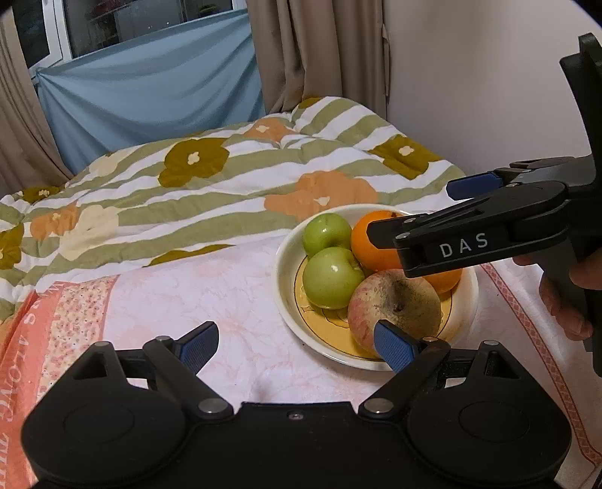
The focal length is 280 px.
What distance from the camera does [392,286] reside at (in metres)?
0.193

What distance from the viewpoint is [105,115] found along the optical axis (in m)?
1.039

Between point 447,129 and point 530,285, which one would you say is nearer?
point 530,285

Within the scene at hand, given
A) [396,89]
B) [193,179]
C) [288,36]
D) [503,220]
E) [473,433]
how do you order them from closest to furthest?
1. [473,433]
2. [503,220]
3. [193,179]
4. [288,36]
5. [396,89]

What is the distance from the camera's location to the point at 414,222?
132 mm

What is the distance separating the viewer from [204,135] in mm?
1085

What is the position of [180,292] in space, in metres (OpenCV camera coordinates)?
(-0.129, 0.034, 0.293)

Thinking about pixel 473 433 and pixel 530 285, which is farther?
pixel 530 285

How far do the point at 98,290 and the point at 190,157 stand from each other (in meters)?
0.666

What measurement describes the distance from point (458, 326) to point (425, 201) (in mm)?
503

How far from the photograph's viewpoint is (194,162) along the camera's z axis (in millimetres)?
823

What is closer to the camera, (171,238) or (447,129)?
(171,238)

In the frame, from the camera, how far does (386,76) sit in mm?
1111

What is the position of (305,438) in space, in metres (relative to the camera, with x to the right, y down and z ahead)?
(0.002, 0.038, 0.051)

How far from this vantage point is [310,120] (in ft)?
3.351

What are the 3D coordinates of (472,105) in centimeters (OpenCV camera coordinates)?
(62.7, -55.3, 73.6)

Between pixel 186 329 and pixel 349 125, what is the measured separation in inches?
37.09

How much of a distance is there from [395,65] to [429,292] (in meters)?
1.333

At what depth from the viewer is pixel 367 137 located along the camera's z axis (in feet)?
2.999

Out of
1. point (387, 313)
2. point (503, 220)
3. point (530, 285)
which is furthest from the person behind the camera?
point (530, 285)

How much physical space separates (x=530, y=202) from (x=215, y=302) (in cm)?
27.5

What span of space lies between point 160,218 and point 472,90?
1.097m

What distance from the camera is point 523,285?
251 millimetres
